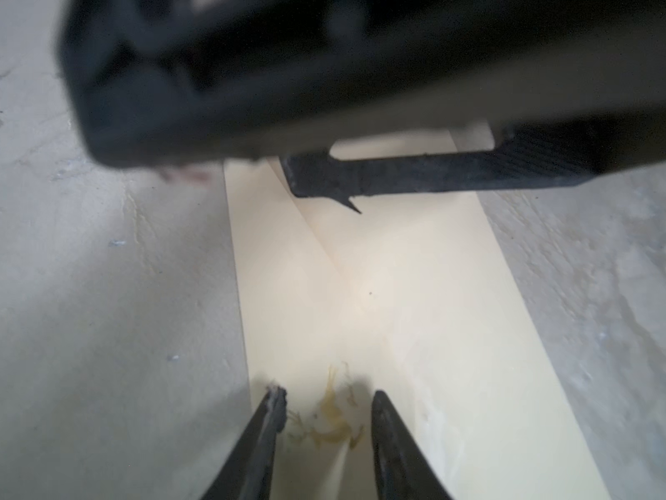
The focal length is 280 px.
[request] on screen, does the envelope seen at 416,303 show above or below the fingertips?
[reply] above
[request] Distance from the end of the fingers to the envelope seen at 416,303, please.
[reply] 4.6cm
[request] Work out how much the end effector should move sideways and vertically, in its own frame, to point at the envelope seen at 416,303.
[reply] right by 3.4cm; up by 2.0cm
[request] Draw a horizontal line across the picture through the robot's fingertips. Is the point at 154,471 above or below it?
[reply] below
